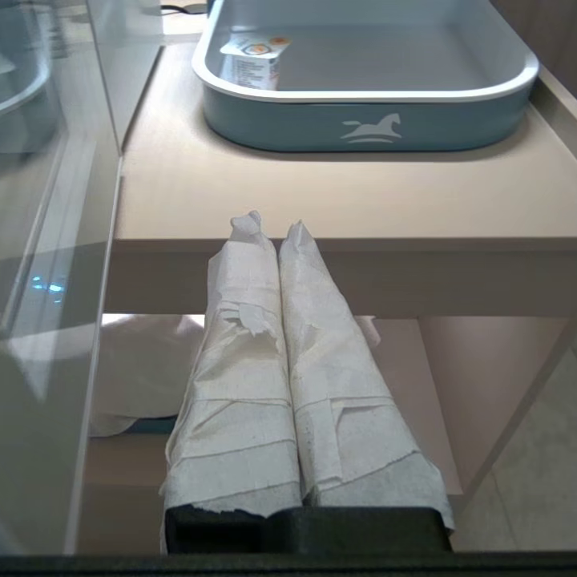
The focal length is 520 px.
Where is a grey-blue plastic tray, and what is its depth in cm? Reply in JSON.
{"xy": [365, 120], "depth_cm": 49.1}
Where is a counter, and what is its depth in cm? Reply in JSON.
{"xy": [373, 201], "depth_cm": 45.9}
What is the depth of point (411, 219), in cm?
43.8
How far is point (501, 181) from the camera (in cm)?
47.2
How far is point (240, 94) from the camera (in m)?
0.497
